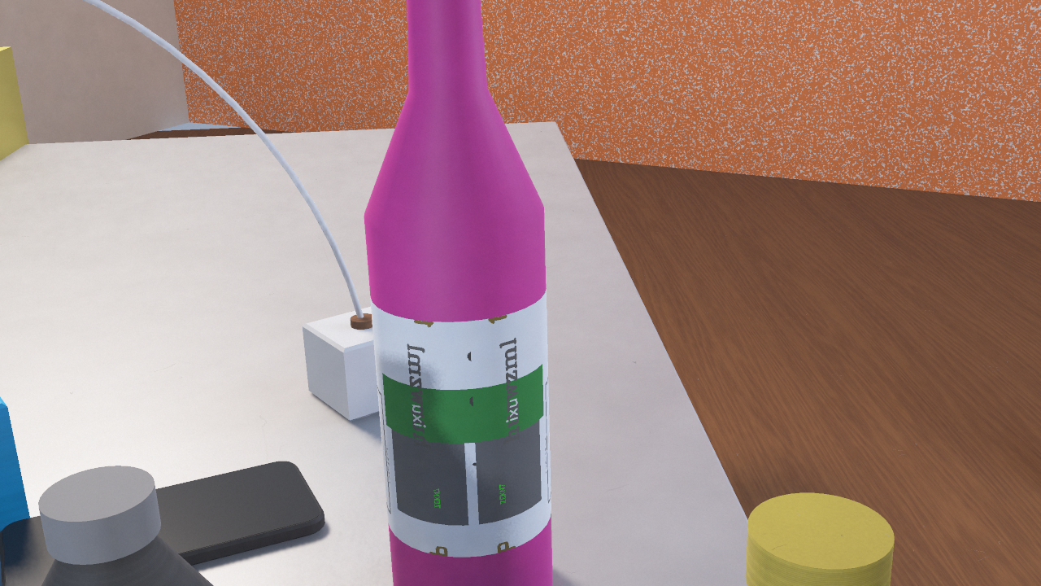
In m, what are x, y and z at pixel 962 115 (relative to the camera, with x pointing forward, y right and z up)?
(3.282, 1.270, 0.511)

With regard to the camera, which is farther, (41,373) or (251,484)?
(41,373)

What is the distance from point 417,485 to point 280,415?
0.849 ft

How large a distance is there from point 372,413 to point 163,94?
13.650 feet

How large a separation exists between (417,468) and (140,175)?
96.7 centimetres

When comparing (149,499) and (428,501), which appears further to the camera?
(428,501)

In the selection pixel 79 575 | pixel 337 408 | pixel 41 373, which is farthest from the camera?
pixel 41 373

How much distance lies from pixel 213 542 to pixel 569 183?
74.7cm

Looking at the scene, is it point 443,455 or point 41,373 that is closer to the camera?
point 443,455

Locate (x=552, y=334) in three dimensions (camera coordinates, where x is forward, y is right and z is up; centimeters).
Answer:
(84.0, 2.4, -3.1)

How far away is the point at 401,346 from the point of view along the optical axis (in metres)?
0.47

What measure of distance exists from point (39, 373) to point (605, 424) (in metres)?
0.40

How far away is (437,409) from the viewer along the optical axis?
47.4 cm

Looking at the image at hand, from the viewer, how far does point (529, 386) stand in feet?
1.59

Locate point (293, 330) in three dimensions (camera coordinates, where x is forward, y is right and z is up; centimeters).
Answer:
(86.3, -17.2, -2.9)

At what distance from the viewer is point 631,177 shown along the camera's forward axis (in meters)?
3.65

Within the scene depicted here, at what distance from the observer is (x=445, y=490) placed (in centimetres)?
48.7

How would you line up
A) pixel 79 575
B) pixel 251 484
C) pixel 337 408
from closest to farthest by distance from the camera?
pixel 79 575 < pixel 251 484 < pixel 337 408

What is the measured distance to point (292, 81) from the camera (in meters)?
4.39

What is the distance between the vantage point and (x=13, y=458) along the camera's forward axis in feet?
1.95

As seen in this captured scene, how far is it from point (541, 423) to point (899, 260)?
249.9 cm

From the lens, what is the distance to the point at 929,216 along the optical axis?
3.15 m

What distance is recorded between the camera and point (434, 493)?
489mm
